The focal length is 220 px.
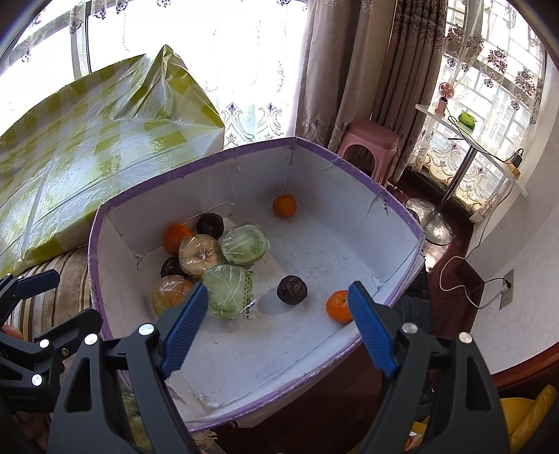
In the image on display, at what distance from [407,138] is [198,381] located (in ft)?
5.157

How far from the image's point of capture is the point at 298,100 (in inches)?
37.62

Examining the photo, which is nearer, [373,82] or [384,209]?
[384,209]

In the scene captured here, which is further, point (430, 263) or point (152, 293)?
point (430, 263)

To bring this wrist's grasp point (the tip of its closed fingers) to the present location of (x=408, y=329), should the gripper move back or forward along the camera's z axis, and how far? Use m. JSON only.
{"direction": "back", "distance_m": 0.060}

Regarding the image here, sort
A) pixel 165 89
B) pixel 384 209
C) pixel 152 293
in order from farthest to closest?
pixel 165 89, pixel 384 209, pixel 152 293

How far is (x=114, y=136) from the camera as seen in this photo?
1.033 ft

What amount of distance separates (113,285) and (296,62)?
112.7 centimetres

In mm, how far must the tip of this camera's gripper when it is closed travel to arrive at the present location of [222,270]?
127

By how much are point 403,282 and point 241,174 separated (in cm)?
25.4

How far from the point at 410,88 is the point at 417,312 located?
128.0cm

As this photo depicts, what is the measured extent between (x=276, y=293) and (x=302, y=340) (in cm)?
7.0

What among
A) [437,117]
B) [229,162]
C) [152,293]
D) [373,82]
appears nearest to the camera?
[152,293]

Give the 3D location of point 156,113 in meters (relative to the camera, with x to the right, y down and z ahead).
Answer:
(-0.254, -0.243, 0.348)

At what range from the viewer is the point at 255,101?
951 mm

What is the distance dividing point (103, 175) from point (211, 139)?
0.176 meters

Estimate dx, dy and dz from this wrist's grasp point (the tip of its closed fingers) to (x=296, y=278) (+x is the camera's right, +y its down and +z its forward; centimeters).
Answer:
(2.1, 2.4, 13.2)

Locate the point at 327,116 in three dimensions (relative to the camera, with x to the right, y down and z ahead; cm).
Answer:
(24.7, -57.9, 96.7)

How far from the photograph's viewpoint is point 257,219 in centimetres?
34.9

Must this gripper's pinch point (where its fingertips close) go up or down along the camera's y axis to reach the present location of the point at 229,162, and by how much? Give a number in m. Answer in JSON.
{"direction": "up", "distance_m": 0.129}

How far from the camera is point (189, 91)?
0.979 feet

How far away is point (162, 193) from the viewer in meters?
0.241

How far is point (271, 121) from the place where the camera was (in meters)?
1.081

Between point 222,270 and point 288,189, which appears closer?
point 222,270

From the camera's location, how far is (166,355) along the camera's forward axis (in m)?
0.061

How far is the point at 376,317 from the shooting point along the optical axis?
0.269 feet

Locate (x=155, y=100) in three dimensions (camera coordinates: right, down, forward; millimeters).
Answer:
(-261, -276, 340)
